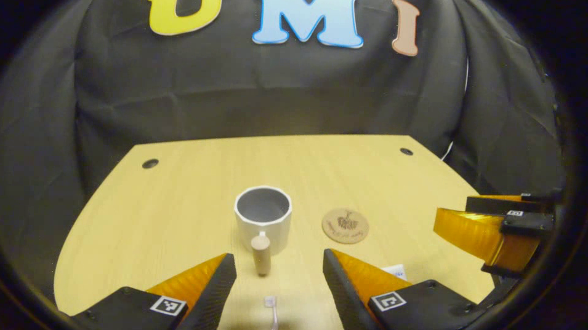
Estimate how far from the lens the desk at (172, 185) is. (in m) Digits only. 0.415
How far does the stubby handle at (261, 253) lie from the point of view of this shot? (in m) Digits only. 0.199
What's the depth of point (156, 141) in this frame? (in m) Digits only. 0.579
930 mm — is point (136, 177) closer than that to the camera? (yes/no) Yes
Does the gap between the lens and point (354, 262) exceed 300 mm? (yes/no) No
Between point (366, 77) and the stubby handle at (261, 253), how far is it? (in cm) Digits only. 65.8
